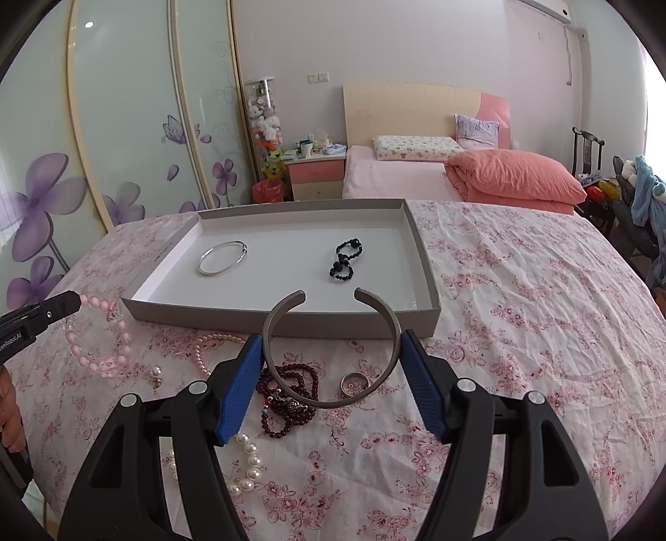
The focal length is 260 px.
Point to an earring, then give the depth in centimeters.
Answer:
[156, 372], 17.7 centimeters

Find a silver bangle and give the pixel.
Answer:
(222,258)

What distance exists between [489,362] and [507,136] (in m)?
2.412

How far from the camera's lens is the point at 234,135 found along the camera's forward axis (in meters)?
1.819

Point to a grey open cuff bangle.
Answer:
(329, 401)

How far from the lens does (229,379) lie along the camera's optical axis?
0.261 ft

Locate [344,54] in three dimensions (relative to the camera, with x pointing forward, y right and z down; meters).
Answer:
(1.550, 0.101, -1.767)

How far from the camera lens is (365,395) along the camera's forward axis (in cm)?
11.9

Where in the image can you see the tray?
[287,318]

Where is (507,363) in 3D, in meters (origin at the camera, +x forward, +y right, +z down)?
(0.161, 0.140, 0.075)

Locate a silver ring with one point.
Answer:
[354,382]

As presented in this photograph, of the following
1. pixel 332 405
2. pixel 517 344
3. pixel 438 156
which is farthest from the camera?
pixel 438 156

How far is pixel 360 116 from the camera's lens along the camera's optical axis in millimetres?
1829

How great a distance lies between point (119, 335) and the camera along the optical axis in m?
0.220

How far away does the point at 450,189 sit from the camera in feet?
3.987

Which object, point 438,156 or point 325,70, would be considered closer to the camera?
point 438,156

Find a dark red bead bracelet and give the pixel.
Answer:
[287, 399]

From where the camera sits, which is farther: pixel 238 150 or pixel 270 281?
pixel 238 150

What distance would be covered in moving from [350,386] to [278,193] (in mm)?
1963

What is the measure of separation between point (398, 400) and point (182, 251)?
347 millimetres

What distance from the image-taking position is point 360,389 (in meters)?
0.171

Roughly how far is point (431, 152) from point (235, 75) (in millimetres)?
1757

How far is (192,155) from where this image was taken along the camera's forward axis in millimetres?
1341
